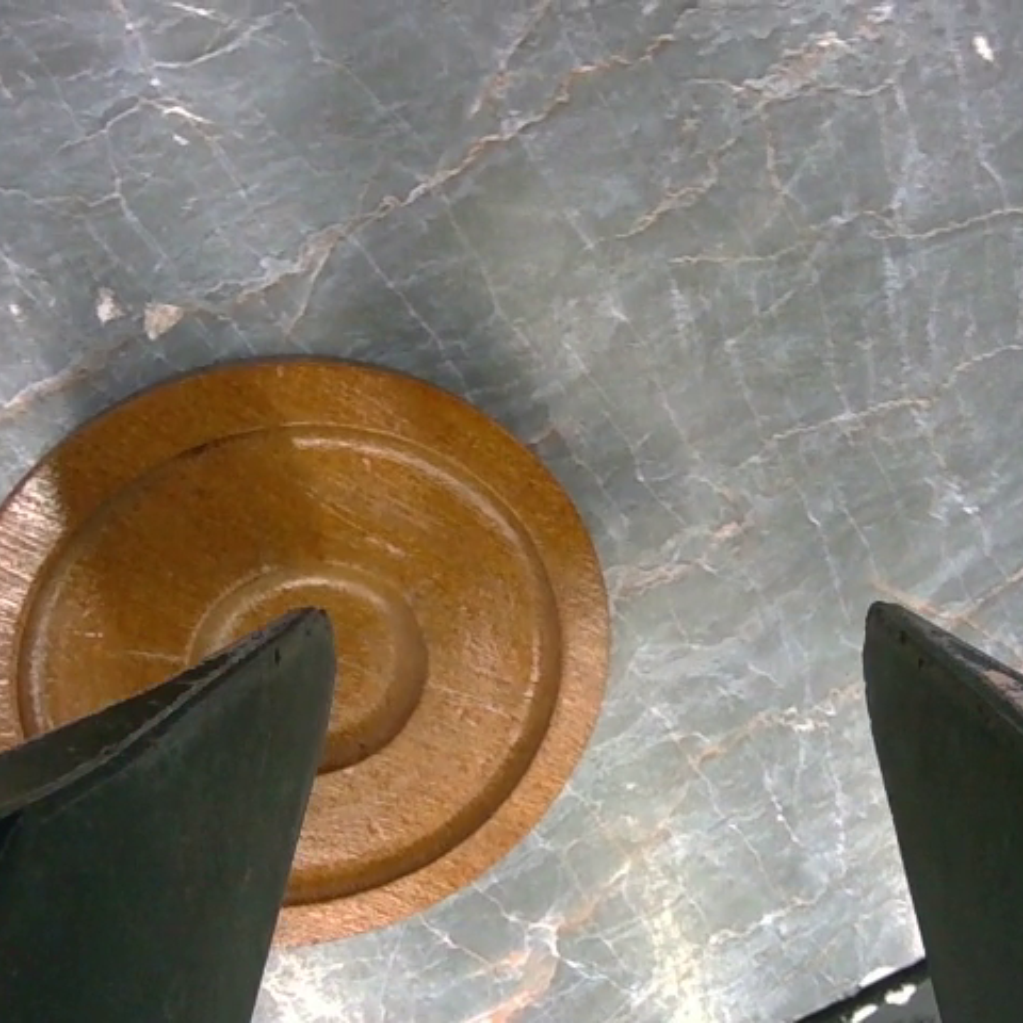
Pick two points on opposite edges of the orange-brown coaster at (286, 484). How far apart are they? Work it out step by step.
Actual span ~ 11.0 cm
Opposite edges: (27, 478), (564, 779)
Span in the image = sqrt((564 - 27)**2 + (779 - 478)**2) = 616 px
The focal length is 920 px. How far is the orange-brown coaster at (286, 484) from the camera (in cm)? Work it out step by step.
Depth = focal length * actual span / span in the image = 920 * 11.0 / 616 = 16.4 cm
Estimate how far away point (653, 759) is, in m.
0.202
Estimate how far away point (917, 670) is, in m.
0.123
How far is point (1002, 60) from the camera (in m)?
0.184
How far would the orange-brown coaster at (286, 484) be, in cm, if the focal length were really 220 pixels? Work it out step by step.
Depth = focal length * actual span / span in the image = 220 * 11.0 / 616 = 3.9 cm
